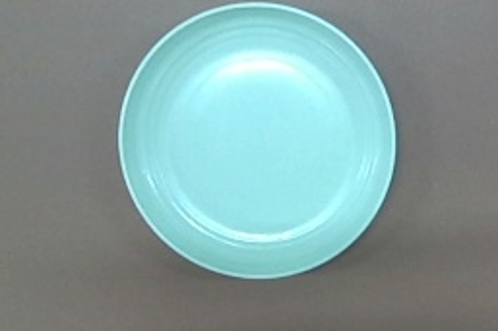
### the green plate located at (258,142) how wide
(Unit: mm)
Something like 196 millimetres.

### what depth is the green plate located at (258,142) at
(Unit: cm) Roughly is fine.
I'd say 55 centimetres.

